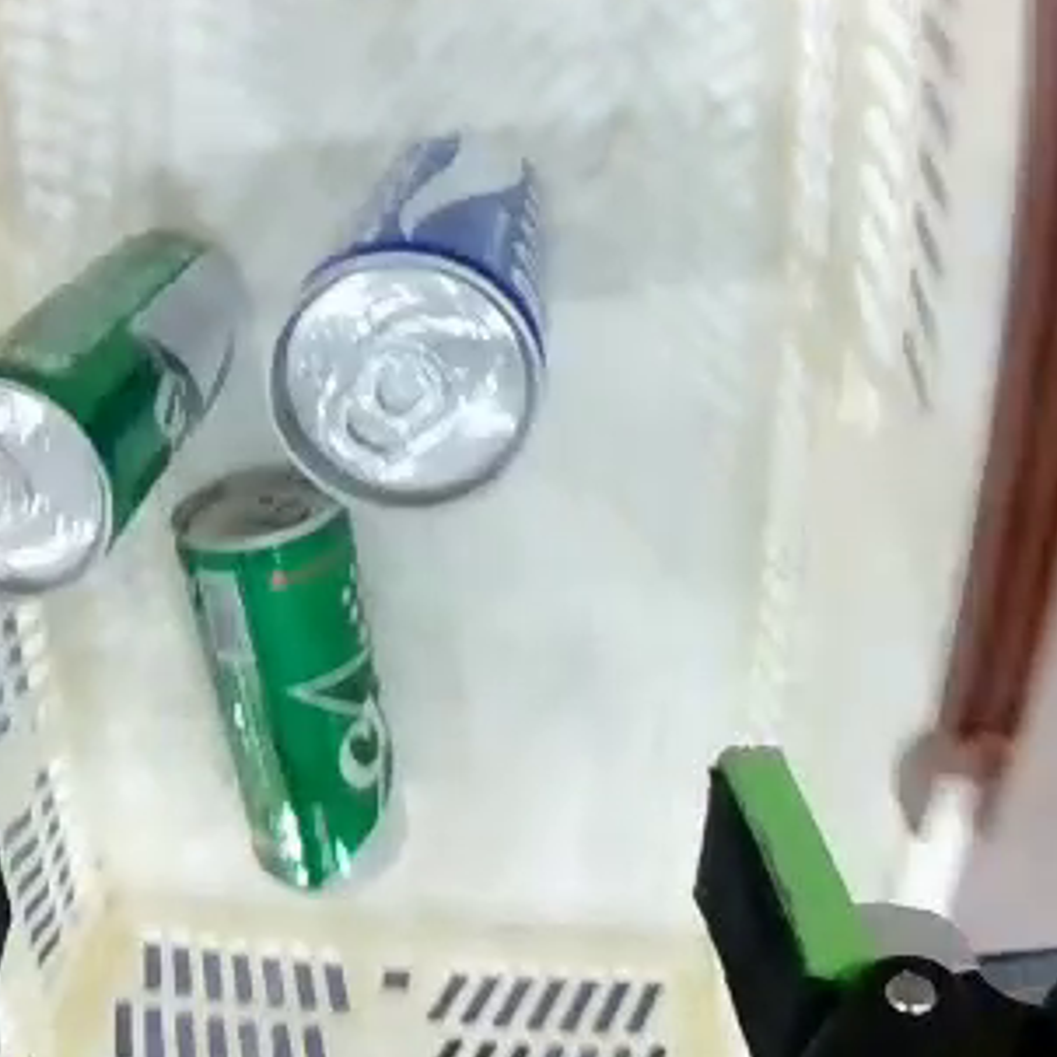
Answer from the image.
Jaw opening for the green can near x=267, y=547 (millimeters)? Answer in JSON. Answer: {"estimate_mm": 47}
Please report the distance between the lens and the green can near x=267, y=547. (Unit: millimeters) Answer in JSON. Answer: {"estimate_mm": 346}
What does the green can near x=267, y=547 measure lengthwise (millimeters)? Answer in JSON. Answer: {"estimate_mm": 132}
